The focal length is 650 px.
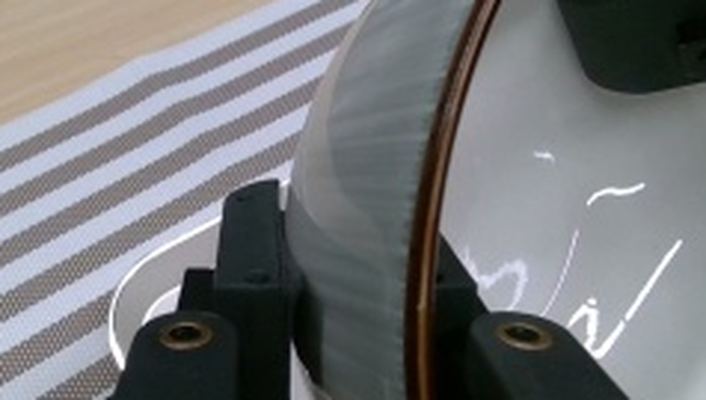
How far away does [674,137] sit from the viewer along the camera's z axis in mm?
159

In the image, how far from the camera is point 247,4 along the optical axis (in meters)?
0.348

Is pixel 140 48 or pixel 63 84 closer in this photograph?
pixel 63 84

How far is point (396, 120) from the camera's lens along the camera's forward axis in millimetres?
72

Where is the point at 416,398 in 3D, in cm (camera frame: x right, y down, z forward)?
(0.6, 2.1, 6.9)

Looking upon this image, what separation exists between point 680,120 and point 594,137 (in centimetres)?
2.2

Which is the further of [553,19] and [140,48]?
[140,48]

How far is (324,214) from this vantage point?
0.268 feet

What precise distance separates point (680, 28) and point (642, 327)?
96 mm

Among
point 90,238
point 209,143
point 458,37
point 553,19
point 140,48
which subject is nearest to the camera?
point 458,37

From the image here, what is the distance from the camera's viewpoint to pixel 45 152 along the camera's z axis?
0.273 m

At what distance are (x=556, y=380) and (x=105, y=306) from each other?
202 millimetres

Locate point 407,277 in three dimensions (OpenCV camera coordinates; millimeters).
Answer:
(5, 8, 68)

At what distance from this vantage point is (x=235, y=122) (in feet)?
0.968

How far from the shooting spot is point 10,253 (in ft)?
0.792

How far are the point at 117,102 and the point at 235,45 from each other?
6.9 cm

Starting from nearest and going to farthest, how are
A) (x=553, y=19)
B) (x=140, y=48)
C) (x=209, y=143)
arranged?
1. (x=553, y=19)
2. (x=209, y=143)
3. (x=140, y=48)

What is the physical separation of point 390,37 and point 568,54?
0.066 meters

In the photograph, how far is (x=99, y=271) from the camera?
0.242 meters

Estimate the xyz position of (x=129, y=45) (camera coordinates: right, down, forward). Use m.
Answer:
(-0.115, -0.080, 0.319)

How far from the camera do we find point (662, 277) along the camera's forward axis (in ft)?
0.569

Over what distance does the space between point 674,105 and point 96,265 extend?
200 mm
